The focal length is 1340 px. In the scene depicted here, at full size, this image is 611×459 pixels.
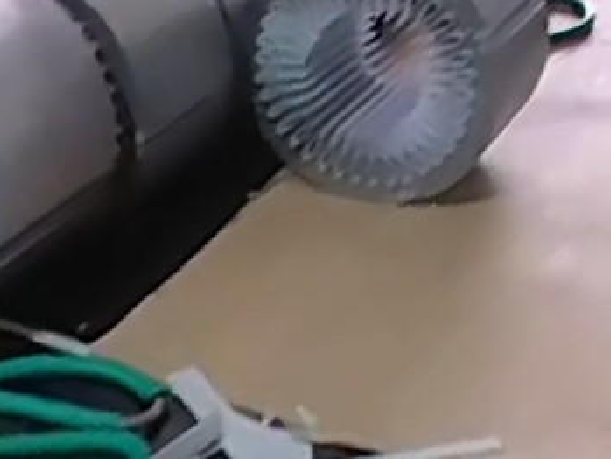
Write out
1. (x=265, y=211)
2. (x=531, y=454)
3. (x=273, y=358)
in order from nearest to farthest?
(x=531, y=454) < (x=273, y=358) < (x=265, y=211)

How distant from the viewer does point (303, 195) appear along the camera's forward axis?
78.5 cm

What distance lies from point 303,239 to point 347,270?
0.129 feet

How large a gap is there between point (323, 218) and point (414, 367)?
124 millimetres

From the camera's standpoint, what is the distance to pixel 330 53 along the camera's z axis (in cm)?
77.7

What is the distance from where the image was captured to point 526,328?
2.155 feet

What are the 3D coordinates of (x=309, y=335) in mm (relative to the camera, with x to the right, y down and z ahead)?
(2, 57, 717)

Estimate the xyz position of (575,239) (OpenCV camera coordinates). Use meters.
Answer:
(0.149, 0.005, 0.739)

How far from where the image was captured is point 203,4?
76.6 cm

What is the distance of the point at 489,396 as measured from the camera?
0.635 metres

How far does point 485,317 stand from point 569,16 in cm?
51.2

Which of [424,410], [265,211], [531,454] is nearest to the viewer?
[531,454]

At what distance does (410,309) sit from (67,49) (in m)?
0.218

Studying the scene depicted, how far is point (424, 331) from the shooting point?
682 millimetres

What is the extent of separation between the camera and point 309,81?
786 millimetres

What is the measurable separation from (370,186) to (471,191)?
0.077m

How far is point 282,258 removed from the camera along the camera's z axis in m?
0.755

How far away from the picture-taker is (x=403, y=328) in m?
0.691

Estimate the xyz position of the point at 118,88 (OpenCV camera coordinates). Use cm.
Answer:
(-9.5, -7.1, 68.1)

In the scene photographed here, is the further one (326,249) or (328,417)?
(326,249)

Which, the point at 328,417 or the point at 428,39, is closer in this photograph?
the point at 328,417

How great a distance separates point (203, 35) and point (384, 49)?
104 mm

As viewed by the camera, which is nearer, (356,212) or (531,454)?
(531,454)
